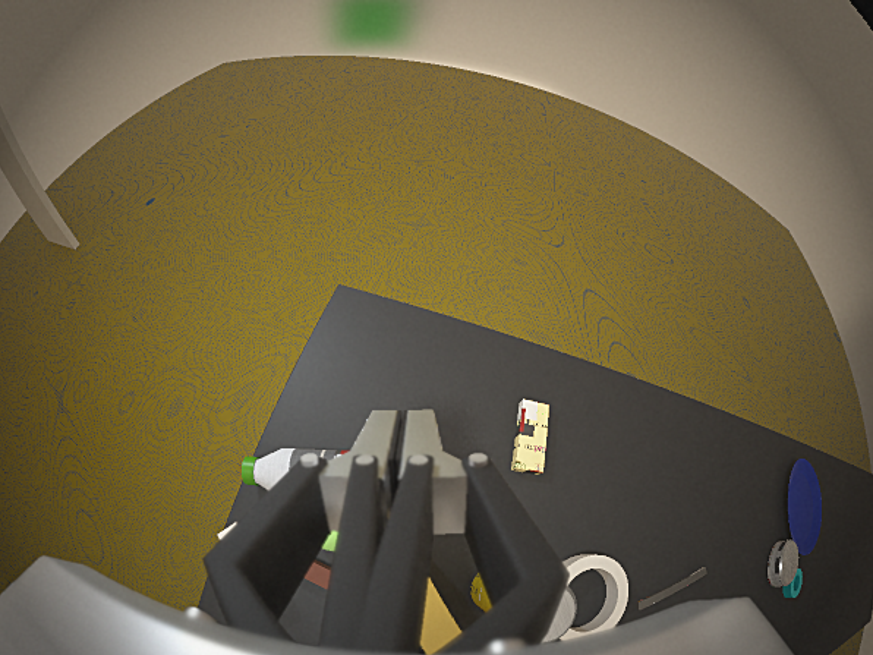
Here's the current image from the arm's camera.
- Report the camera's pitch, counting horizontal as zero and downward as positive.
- 56°.
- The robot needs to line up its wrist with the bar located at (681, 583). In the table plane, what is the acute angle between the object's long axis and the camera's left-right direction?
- 6°.
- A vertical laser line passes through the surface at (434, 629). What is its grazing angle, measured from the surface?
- 90°.
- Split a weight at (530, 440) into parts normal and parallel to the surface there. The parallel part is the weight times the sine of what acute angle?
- 0°.
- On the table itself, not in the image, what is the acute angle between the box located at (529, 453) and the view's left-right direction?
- 79°.
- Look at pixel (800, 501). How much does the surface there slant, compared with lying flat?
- 0°.
